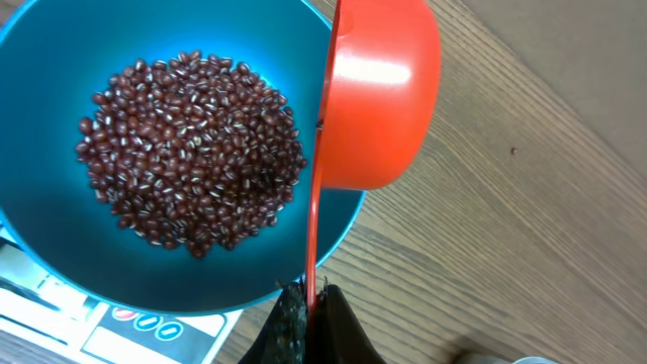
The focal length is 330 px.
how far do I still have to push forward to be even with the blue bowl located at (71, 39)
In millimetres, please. 95 millimetres
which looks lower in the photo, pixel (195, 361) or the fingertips pixel (195, 361)
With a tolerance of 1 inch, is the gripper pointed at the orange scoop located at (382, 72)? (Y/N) N
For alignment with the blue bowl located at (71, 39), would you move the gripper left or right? left
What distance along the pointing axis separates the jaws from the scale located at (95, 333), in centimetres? 6.8 centimetres
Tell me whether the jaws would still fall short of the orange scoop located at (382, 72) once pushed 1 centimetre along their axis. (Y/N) Y
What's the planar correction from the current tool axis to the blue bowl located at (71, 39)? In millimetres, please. 119 millimetres left, 68 millimetres up
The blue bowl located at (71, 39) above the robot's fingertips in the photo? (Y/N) Y
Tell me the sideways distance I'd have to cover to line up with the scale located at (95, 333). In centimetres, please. 13.7 centimetres left
